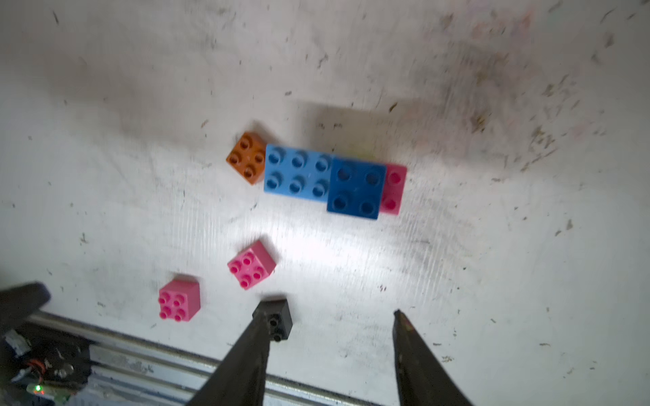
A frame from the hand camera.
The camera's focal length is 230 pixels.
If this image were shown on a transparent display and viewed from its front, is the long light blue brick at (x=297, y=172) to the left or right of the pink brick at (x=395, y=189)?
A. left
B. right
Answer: A. left
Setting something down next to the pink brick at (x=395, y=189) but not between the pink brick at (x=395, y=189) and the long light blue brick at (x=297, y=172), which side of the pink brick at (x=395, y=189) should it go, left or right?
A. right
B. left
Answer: A. right
